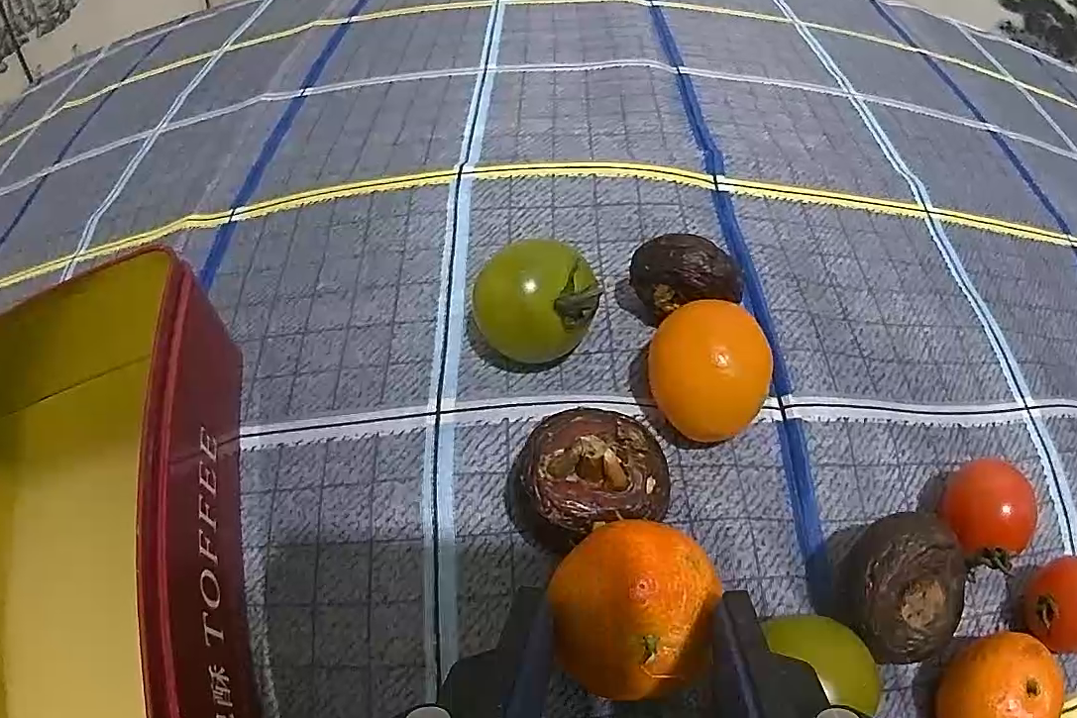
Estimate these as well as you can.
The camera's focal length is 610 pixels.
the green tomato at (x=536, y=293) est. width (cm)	3.6
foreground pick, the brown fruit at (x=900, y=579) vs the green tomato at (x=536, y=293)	brown fruit
